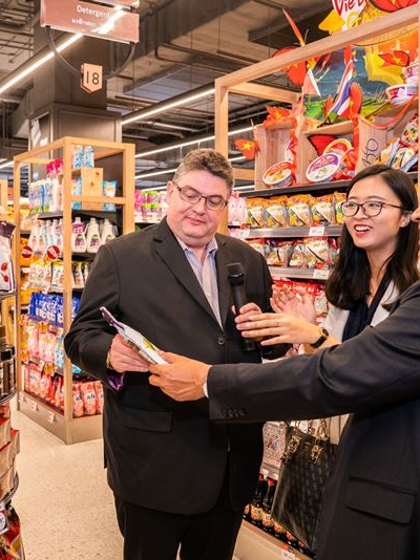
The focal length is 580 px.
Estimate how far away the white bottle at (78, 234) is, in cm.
551.2
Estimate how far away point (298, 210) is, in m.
3.145
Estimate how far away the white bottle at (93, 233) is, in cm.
555.1
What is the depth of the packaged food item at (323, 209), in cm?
301.0
